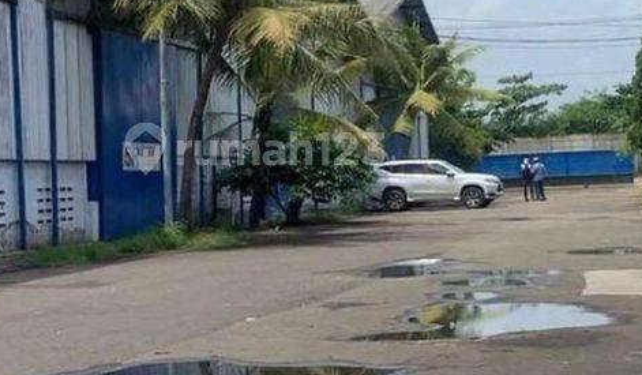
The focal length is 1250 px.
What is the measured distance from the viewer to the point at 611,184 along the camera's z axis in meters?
58.3

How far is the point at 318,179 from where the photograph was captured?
3005 cm

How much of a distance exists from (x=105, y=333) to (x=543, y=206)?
28189mm

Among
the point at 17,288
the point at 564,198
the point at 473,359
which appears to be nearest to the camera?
the point at 473,359

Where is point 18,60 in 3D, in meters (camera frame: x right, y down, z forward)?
(-5.62, -2.35, 22.91)

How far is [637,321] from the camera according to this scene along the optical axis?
38.9 ft

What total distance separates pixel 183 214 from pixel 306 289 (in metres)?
10.7

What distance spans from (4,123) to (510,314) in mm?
12567

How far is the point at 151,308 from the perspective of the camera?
13945 millimetres

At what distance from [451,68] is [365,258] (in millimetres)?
28682

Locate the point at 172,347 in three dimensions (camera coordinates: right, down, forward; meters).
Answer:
(-1.31, 1.40, 10.99)

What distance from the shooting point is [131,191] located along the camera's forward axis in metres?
27.5

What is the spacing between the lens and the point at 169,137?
1043 inches

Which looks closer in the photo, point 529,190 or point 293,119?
point 293,119

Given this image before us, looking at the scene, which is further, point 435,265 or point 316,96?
point 316,96

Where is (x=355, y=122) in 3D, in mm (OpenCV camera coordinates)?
(1025, -1972, 37720)

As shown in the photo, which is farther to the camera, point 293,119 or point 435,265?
point 293,119

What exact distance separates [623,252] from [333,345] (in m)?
10.1

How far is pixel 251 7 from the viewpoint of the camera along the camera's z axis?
24.4m

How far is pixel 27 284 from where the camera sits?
17405mm

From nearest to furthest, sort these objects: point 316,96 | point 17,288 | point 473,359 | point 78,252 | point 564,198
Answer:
point 473,359 < point 17,288 < point 78,252 < point 316,96 < point 564,198

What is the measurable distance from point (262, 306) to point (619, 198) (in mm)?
30676

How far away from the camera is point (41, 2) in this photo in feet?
78.4
